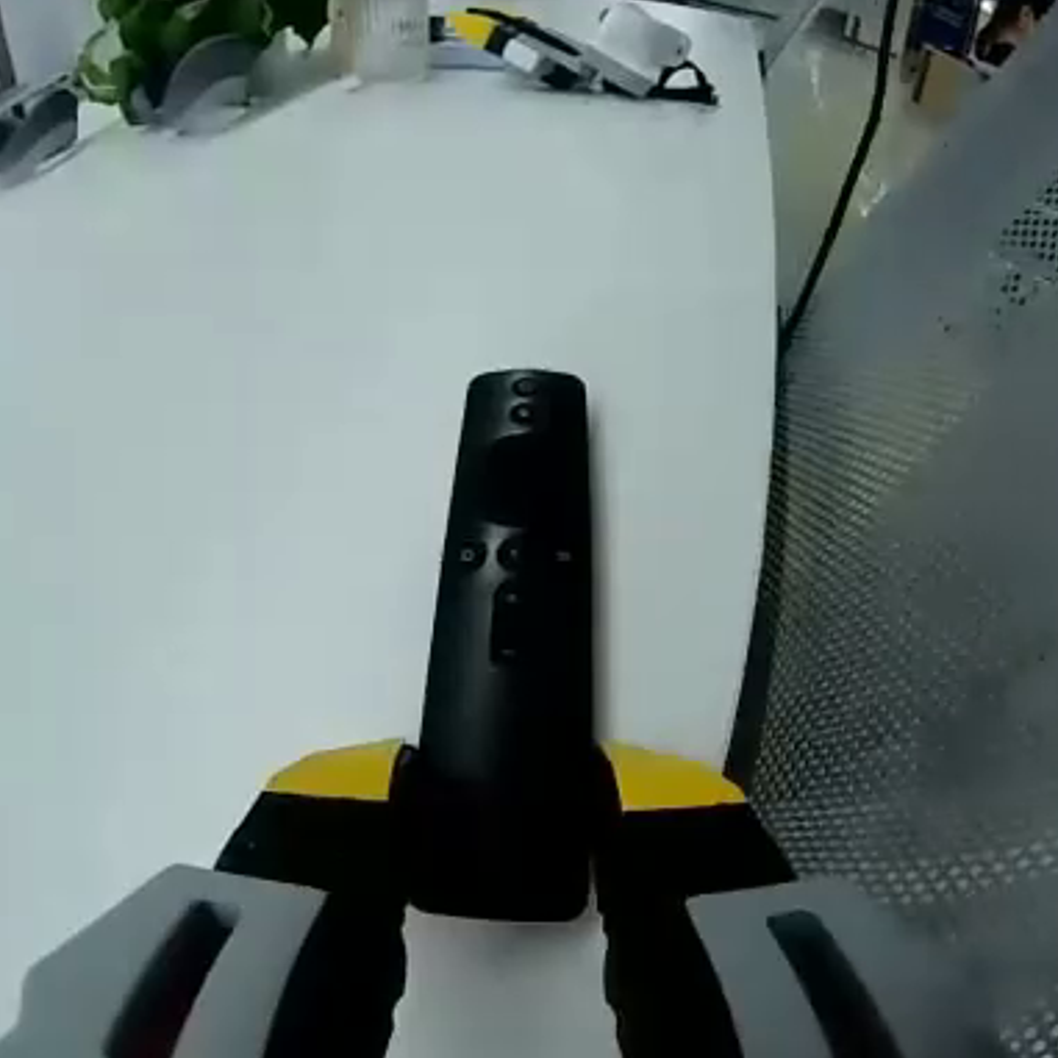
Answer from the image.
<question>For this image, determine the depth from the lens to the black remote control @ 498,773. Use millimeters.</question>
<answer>97 mm from the camera.</answer>
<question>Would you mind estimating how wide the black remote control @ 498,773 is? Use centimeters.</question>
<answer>3.3 cm wide.</answer>
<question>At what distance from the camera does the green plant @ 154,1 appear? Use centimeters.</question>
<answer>38.4 cm.</answer>
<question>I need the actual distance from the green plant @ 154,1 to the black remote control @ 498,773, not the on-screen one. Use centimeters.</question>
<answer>Roughly 68.7 cm.</answer>
